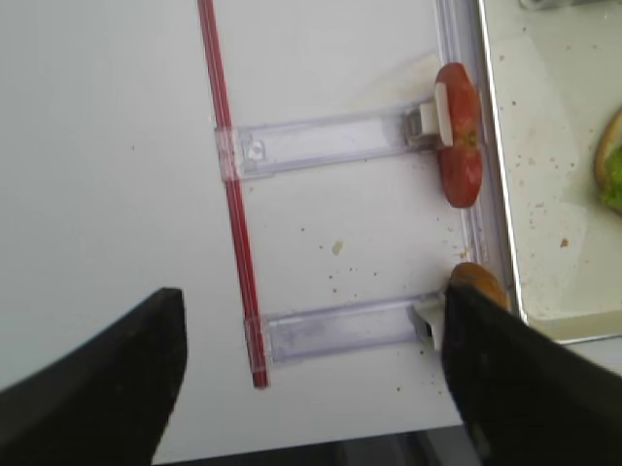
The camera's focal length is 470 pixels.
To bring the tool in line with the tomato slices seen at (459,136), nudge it right.
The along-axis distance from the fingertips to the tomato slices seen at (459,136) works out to 19 centimetres.
